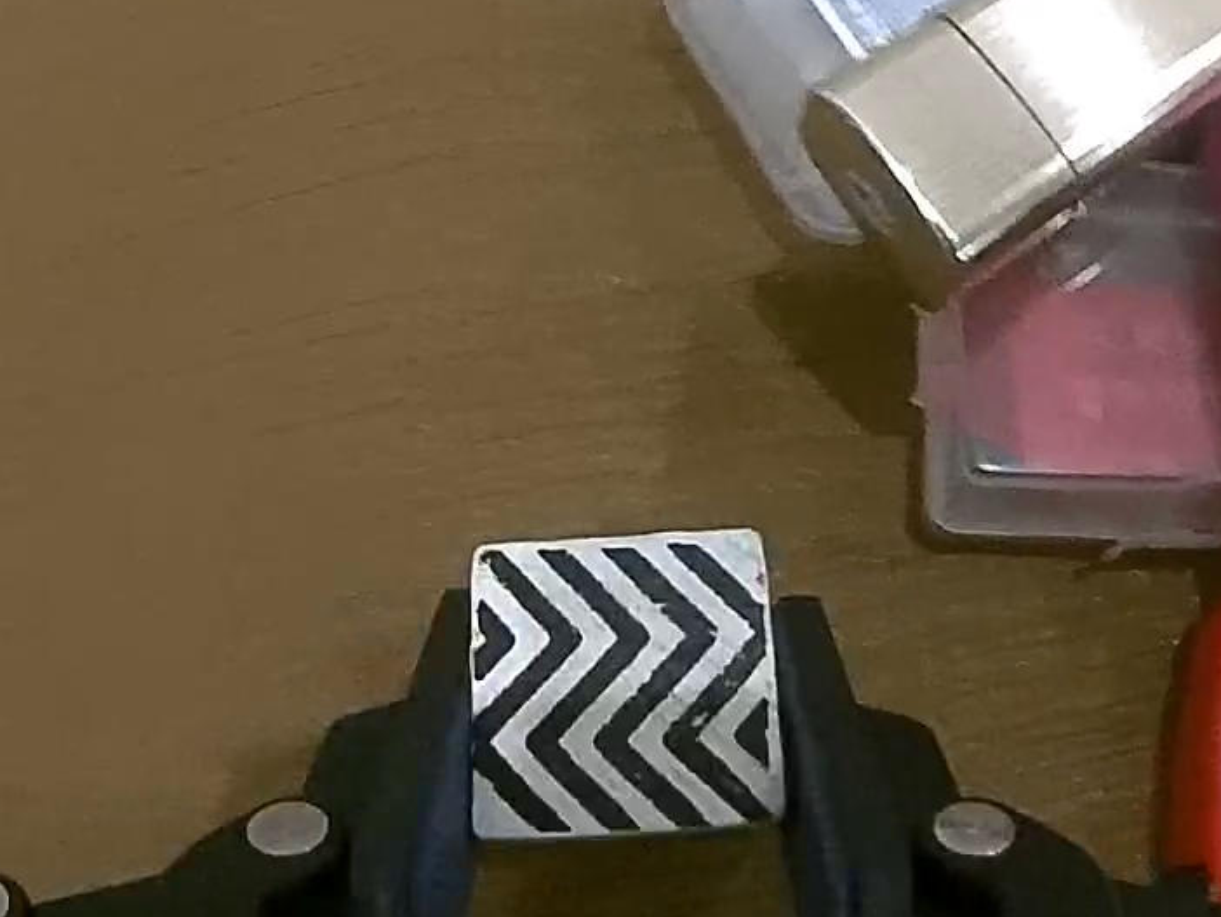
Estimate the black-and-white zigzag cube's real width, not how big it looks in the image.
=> I'd say 3.0 centimetres.
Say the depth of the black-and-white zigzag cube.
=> About 10.0 centimetres from the camera.
